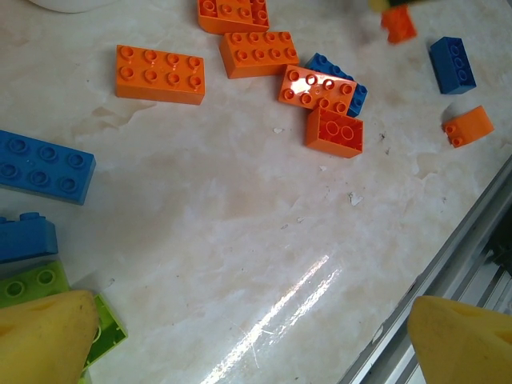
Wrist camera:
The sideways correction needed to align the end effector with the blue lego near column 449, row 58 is 0.225 m right.
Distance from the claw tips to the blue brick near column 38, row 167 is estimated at 0.169 m.
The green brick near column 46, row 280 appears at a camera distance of 0.188 m.
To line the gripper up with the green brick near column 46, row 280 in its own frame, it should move 0.124 m left and 0.057 m down.
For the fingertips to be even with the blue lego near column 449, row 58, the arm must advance 0.323 m.
